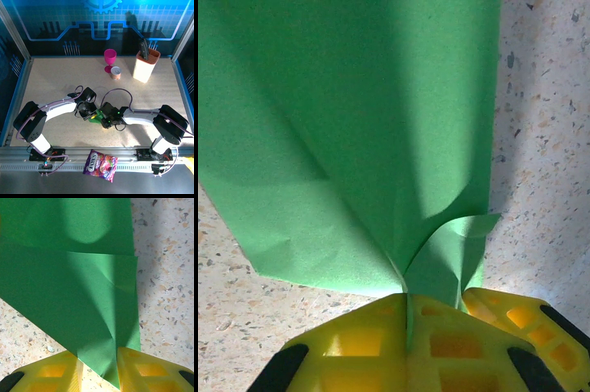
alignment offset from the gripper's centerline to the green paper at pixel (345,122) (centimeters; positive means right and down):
[-1.9, -4.9]
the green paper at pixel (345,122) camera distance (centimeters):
9.6
